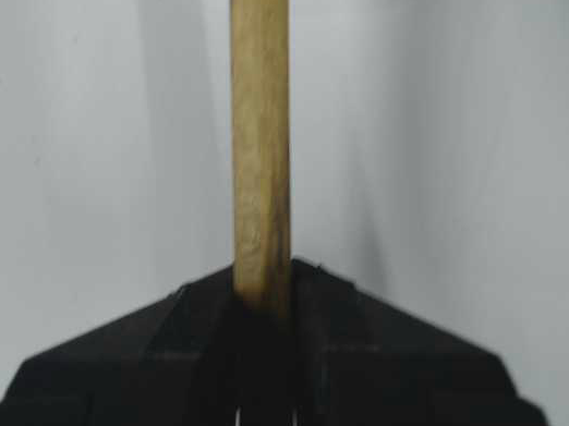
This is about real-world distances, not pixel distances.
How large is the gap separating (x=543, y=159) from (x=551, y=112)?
15 millimetres

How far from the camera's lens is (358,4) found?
0.21m

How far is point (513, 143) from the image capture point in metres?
0.21

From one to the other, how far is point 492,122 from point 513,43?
0.03 meters

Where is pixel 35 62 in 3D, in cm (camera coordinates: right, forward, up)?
(-7.3, 21.0, 4.4)

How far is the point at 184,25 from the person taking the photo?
0.21 metres

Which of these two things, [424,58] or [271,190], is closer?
[271,190]

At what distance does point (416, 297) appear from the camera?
197 millimetres

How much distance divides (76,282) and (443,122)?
115 mm

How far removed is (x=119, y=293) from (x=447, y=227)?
9.4 cm

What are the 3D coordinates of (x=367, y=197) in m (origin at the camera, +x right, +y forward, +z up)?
(0.024, 0.203, 0.004)

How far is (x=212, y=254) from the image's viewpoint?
7.80 inches

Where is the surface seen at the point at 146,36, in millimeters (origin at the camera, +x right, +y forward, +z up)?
(-41, 212, 52)

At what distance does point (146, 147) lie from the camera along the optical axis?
205mm

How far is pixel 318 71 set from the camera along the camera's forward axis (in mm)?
210

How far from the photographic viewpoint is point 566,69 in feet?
0.70

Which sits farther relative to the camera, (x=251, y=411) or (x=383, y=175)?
(x=383, y=175)

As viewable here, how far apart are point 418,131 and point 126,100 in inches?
3.36

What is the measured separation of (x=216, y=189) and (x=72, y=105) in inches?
1.94

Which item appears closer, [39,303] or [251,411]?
[251,411]

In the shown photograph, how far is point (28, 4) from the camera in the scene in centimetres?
21.4
